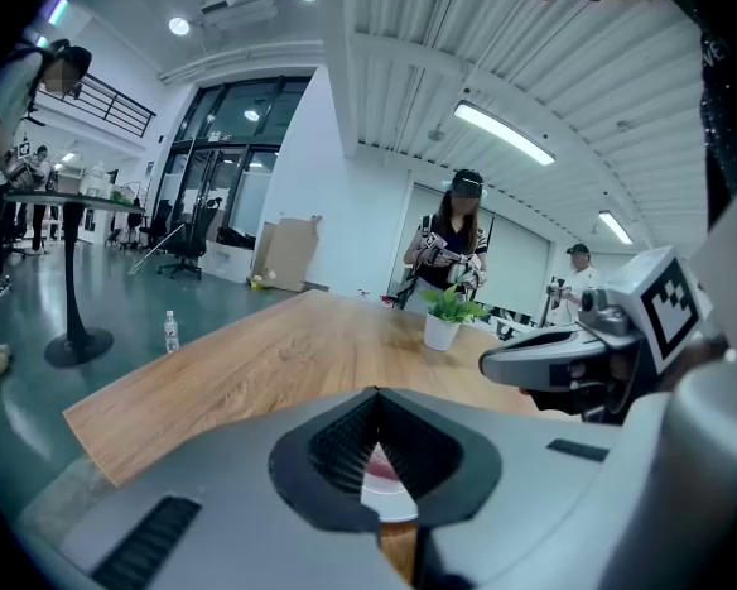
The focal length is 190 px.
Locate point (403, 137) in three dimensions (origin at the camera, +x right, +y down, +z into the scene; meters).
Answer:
(0.494, -2.342, 2.304)

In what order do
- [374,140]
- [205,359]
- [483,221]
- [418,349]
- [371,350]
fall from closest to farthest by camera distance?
[205,359] < [371,350] < [418,349] < [374,140] < [483,221]

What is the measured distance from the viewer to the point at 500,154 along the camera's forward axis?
1.941 meters

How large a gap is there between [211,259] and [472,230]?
3.664 m

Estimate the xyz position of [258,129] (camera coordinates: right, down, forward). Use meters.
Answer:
(-2.362, -3.452, 2.924)

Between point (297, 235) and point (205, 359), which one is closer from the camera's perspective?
point (205, 359)

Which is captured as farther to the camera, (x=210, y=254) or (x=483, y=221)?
(x=483, y=221)

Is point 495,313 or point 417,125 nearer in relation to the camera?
point 417,125

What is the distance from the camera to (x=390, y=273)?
3161 millimetres

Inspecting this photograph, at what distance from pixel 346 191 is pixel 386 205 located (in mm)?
708

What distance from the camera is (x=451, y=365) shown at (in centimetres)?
45.4

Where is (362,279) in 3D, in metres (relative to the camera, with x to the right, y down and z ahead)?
(-0.096, -0.252, 3.160)

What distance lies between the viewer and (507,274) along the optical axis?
131.50 inches

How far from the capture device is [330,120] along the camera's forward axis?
8.589ft

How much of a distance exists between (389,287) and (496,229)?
244.2 cm

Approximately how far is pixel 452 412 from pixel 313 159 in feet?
12.181

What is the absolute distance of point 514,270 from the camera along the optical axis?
3.325m

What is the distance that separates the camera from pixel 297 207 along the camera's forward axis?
2933 mm

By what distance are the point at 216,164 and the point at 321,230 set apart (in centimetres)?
306.4

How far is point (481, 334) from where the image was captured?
2.791ft

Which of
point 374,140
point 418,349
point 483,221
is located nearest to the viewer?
point 418,349

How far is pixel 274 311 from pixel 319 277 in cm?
266.6

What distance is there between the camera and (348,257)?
308.7 centimetres
